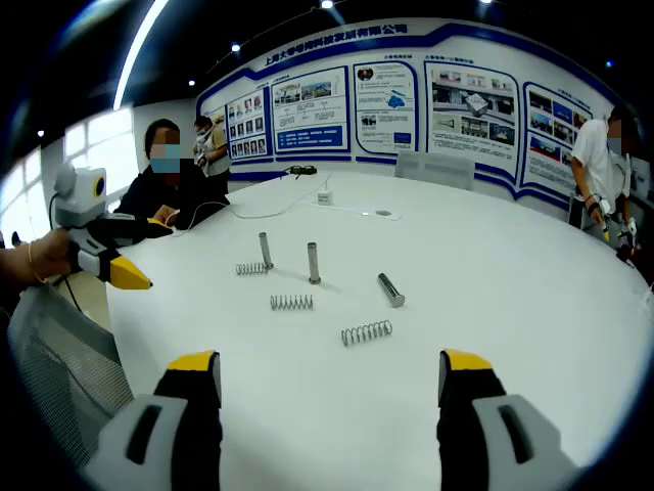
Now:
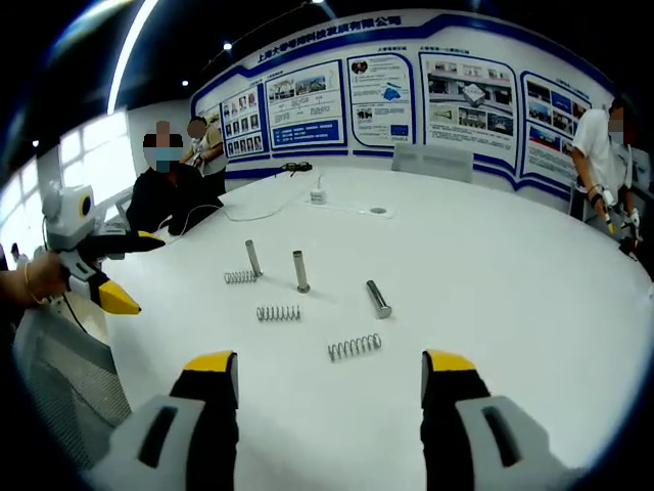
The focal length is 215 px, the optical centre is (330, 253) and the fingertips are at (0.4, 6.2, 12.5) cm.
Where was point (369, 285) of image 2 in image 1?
[381, 277]
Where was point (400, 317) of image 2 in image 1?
[412, 306]
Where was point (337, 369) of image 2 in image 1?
[350, 354]
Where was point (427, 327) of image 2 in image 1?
[437, 316]
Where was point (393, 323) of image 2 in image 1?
[407, 311]
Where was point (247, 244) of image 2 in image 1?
[260, 236]
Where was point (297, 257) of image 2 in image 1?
[311, 248]
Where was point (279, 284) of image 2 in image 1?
[290, 276]
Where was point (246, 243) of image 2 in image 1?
[259, 235]
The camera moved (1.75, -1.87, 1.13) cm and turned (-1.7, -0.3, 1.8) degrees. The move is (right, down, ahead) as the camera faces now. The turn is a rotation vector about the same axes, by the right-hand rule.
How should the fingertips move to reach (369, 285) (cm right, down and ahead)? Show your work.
Match in image 1: (381, 277)
Lens distortion: small
Without the rotation = (381, 277) rotated by (1.7, 0.3, -1.8) degrees = (383, 269)
Shift in y = 269 - 285 = -16 px
Pixels from centre = 269 - 253 = 16 px
Depth = (focal length * move down - pixels from centre * move ahead) / shift = (215 * (-1.87) - 16 * 1.13) / (-16) = (-402.05 - 18.08) / (-16) = -420.13 / (-16) = 26.3 cm
Right of the camera = (x - centre x) * depth / focal length = (369 - 330) * 26.3 / 215 = 4.8 cm
Down from the camera = (y - centre y) * depth / focal length = (285 - 253) * 26.3 / 215 = 3.9 cm
Offset = (right, down, depth) - fingertips = (4.8, 3.9, 26.3) - (0.4, 6.2, 12.5) = (4.4, -2.3, 13.8) cm
If I closed now, would that point be between the fingertips? no
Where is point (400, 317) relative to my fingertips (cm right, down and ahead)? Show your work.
Match in image 1: (412, 306)
Lens distortion: small
Without the rotation = (412, 306) rotated by (1.7, 0.3, -1.8) degrees = (414, 297)
Shift in y = 297 - 317 = -20 px
Pixels from centre = 297 - 253 = 44 px
Depth = (focal length * move down - pixels from centre * move ahead) / shift = (215 * (-1.87) - 44 * 1.13) / (-20) = (-402.05 - 49.72) / (-20) = -451.77 / (-20) = 22.6 cm
Right of the camera ~ 7.8 cm
Down from the camera ~ 7.2 cm
Offset = (right, down, depth) - fingertips = (7.8, 7.2, 22.6) - (0.4, 6.2, 12.5) = (7.4, 1.0, 10.1) cm
If I closed now, would that point be between the fingertips? no
